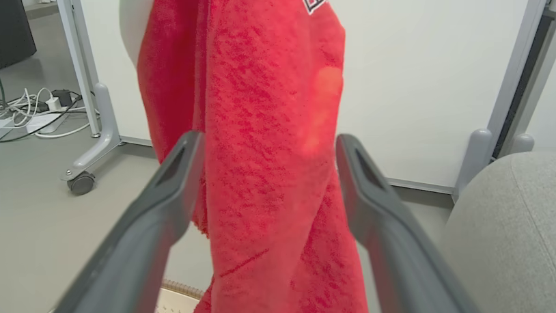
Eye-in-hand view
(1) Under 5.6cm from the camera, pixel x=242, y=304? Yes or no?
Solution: no
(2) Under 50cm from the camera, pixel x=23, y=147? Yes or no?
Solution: no
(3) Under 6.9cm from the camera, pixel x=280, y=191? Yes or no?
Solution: no
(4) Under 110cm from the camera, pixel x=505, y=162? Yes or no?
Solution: yes
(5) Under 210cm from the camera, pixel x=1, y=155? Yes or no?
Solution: yes
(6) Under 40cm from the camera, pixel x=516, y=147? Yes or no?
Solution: no
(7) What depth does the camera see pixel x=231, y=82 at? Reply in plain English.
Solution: Its depth is about 12cm.
